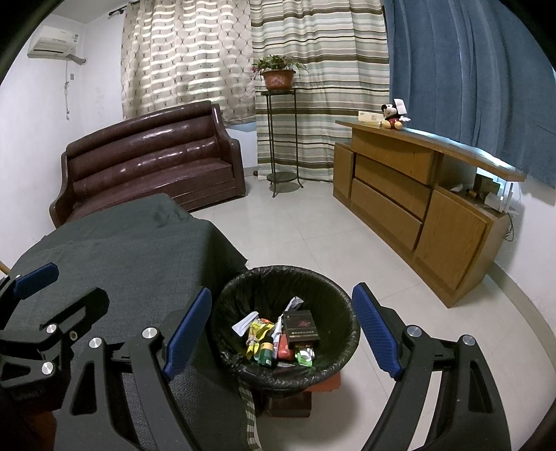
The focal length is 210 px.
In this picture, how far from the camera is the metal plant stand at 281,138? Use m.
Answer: 1.94 m.
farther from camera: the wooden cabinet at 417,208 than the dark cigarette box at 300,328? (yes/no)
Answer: yes
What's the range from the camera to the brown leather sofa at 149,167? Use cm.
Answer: 169 cm or so.
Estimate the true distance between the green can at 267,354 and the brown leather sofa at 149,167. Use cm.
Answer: 204 cm
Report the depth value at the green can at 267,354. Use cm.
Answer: Roughly 31 cm.
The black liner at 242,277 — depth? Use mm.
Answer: About 380 mm from the camera.
